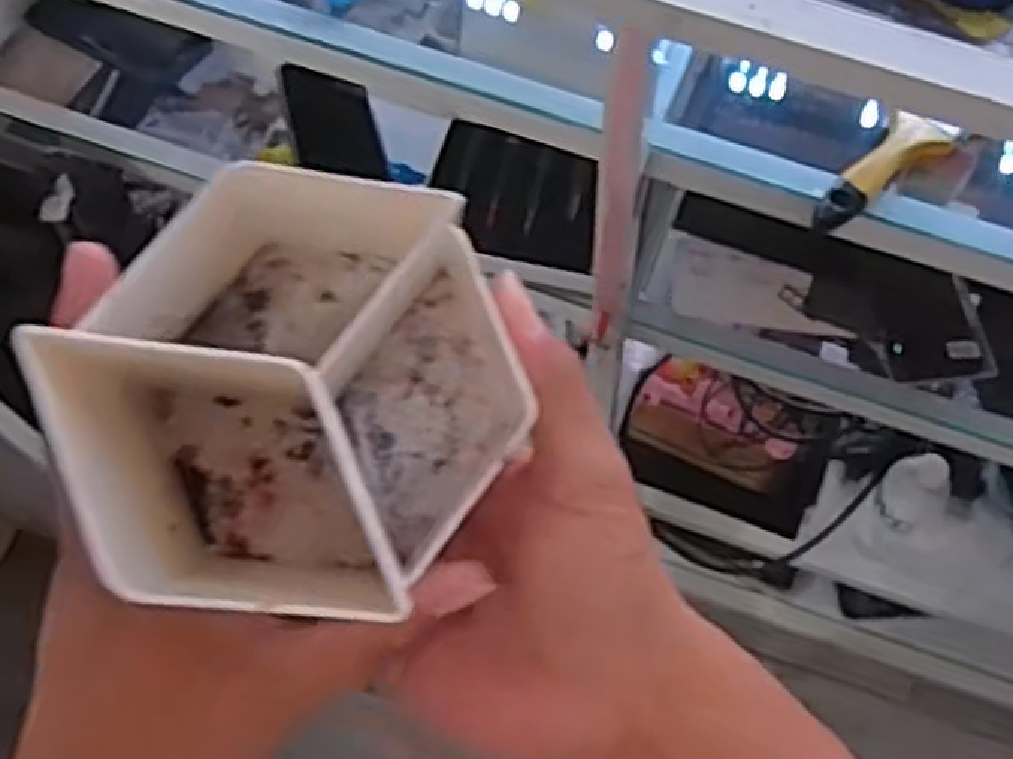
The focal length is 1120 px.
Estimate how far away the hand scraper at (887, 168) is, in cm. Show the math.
Edge pixels: (812, 224), (960, 129)
Actual size ≈ 11.1 cm
Size in pixels = sqrt((960 - 812)^2 + (224 - 129)^2) = 176 px
Depth = focal length * actual size / size in pixels = 1120 * 11.1 / 176 = 70.6 cm
